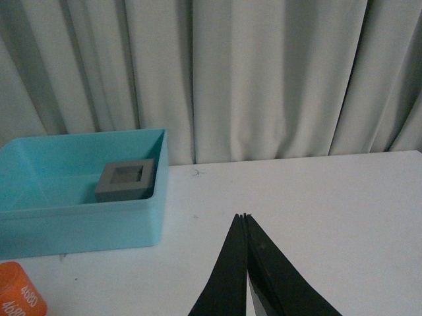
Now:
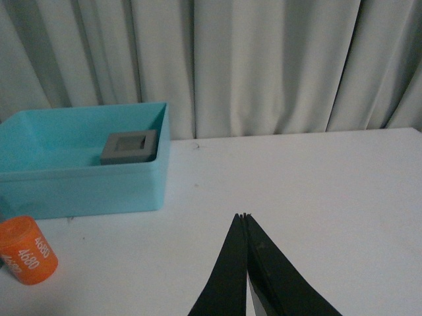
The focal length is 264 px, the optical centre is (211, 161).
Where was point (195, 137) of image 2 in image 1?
[194, 162]
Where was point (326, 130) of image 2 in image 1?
[329, 154]
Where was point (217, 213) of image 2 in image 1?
[217, 249]
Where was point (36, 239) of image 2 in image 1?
[23, 289]
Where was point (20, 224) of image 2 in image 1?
[6, 272]
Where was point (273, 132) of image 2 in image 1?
[275, 157]
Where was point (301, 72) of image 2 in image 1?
[302, 97]
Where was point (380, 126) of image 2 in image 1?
[384, 149]
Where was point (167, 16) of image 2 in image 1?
[166, 44]
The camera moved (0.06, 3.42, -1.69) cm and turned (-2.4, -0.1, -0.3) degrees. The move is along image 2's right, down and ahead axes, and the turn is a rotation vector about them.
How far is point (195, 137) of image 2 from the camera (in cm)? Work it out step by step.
Same point in image 1: (194, 162)
Lens distortion: small
Without the rotation = (194, 162) rotated by (2.4, 0.1, 0.3) degrees = (194, 151)
Parallax in y = 151 - 137 = 14 px
Pixels from centre = 151 - 161 = -10 px
Depth = (focal length · move down - pixels from centre · move ahead) / parallax = (264 · 3.42 - (-10) · (-1.69)) / 14 = (902.88 - 16.9) / 14 = 885.98 / 14 = 63.3 cm
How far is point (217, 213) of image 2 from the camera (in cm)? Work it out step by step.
Same point in image 1: (217, 249)
Lens distortion: small
Without the rotation = (217, 249) rotated by (2.4, 0.1, 0.3) degrees = (217, 237)
Parallax in y = 237 - 213 = 24 px
Pixels from centre = 237 - 161 = 76 px
Depth = (focal length · move down - pixels from centre · move ahead) / parallax = (264 · 3.42 - 76 · (-1.69)) / 24 = (902.88 - (-128.44)) / 24 = 1031.32 / 24 = 43.0 cm
